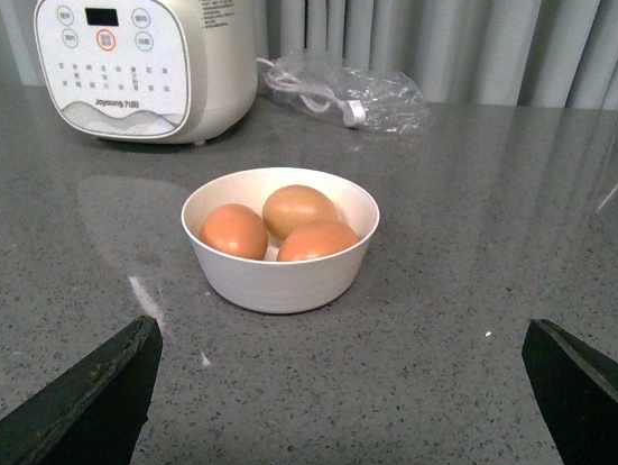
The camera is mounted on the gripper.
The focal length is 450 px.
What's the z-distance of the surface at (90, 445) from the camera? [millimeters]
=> 74 mm
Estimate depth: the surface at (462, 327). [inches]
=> 10.0 in
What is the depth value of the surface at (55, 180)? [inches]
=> 16.0 in
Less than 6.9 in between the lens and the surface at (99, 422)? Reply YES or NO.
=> YES
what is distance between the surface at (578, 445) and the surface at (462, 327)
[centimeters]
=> 17.5 cm
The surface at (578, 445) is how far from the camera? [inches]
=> 3.3 in
